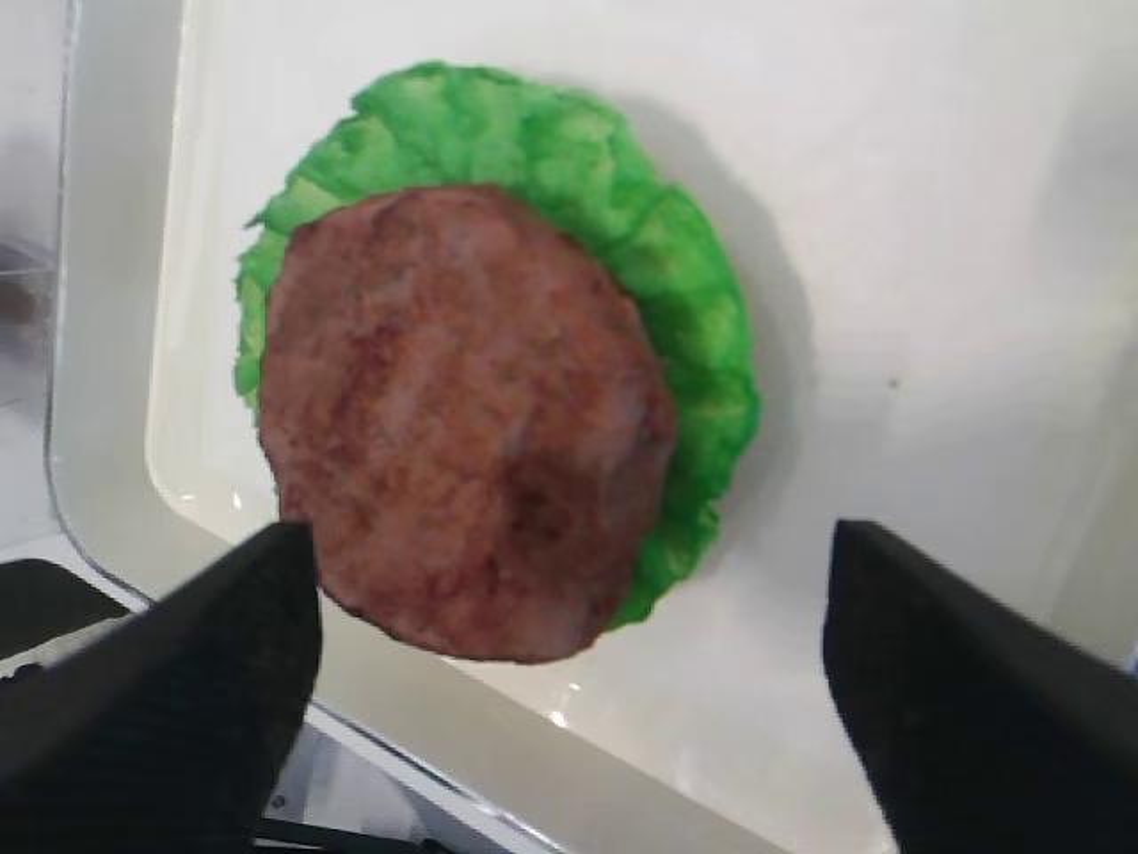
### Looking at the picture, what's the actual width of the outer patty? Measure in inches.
3.1 in

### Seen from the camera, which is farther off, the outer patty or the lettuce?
The lettuce

